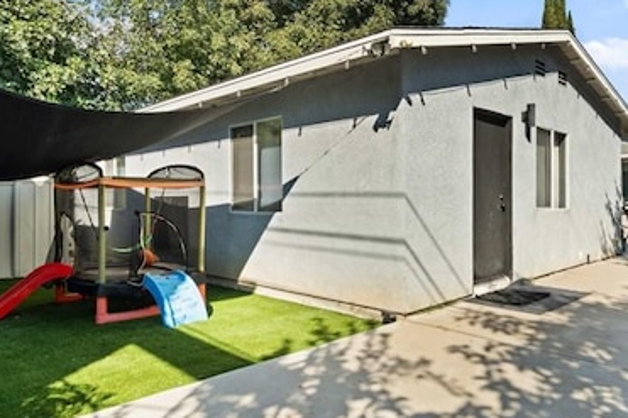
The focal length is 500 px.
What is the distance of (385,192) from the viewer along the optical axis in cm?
576

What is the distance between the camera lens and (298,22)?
59.8 feet

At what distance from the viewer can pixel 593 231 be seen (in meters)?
9.59

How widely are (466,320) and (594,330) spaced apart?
1.30 m

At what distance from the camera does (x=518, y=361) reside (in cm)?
411

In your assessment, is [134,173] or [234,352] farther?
[134,173]

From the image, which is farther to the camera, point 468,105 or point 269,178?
point 269,178

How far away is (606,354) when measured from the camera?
4.20 m

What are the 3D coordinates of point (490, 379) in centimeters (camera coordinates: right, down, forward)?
(135, 130, 374)

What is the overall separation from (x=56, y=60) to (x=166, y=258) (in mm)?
9521

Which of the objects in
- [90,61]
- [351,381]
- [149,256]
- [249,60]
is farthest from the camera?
[249,60]

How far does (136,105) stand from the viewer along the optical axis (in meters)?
16.9

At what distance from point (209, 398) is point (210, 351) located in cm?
117

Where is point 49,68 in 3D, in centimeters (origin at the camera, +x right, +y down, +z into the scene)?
(-693, -376, 1413)

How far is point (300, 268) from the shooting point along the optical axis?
697cm

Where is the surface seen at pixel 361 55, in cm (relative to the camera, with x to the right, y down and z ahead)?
(53, -169, 542)

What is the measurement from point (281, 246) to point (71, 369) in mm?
3266

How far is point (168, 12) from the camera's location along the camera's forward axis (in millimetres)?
20136

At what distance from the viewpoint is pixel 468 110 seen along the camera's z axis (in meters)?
6.37

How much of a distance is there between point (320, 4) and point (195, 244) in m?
12.4

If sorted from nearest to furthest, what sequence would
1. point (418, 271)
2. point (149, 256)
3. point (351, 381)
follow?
point (351, 381)
point (418, 271)
point (149, 256)

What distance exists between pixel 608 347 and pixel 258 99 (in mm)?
5612

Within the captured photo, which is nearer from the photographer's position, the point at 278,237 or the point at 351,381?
the point at 351,381
